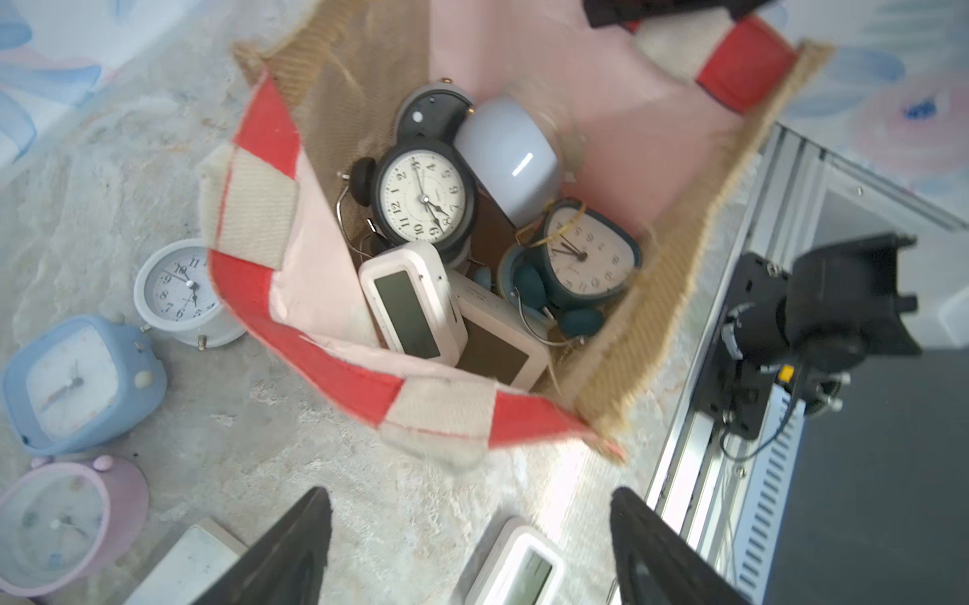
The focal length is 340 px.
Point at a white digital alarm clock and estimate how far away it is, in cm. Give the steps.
Location: (405, 284)
Opposite edges: (377, 323), (453, 296)
Size in the image = sqrt((453 - 377)^2 + (323 - 296)^2) = 81 px
Physical size: about 5.7 cm
Depth = focal length * physical size / size in the image = 340 * 5.7 / 81 = 23.9 cm
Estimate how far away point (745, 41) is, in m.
0.156
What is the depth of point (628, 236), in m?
0.278
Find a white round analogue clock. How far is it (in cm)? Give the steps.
Location: (179, 305)
Opposite edges: (158, 250), (204, 348)
Size in the image = sqrt((204 - 158)^2 + (348 - 250)^2) = 108 px
Physical size: about 8.9 cm
Depth = focal length * physical size / size in the image = 340 * 8.9 / 108 = 28.0 cm
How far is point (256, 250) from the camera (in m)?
0.141
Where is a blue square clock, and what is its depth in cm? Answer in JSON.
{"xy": [86, 381], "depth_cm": 27.4}
